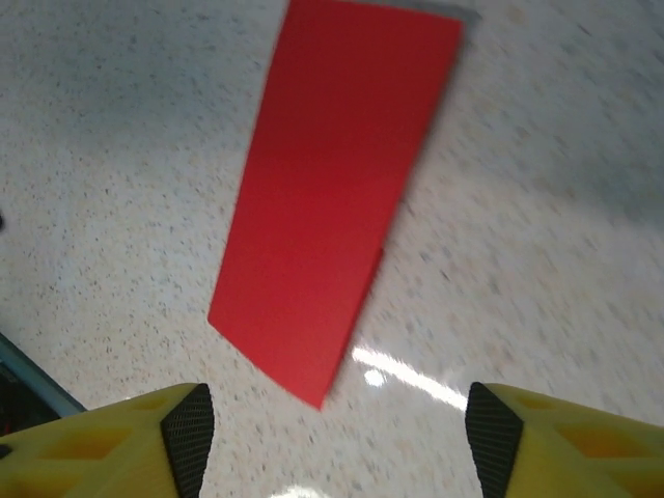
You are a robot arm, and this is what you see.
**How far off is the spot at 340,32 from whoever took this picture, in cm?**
18.9 centimetres

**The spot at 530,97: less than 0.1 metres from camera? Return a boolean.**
false

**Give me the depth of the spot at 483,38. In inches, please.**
6.3 inches

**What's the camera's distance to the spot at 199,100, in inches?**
9.4 inches

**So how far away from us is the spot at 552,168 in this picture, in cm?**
15.3 centimetres

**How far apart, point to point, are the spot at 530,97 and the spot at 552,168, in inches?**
1.1 inches

